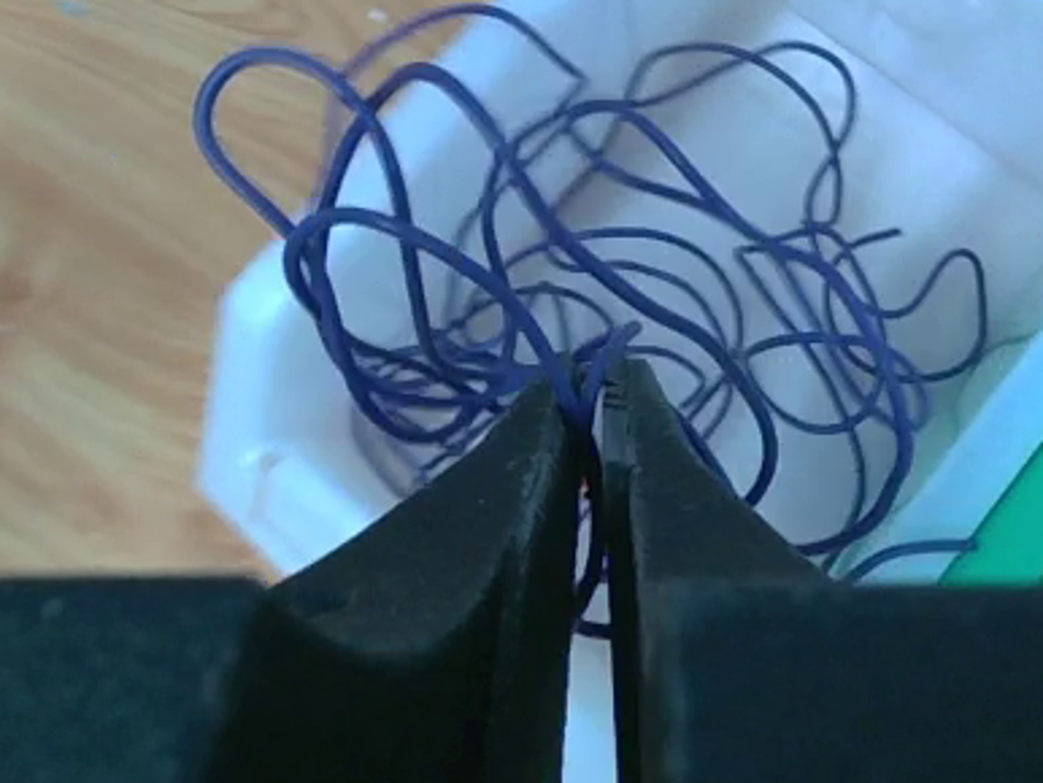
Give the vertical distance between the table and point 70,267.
approx. 0.000 meters
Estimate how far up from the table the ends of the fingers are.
approx. 0.119 meters
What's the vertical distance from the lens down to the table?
approx. 0.268 meters
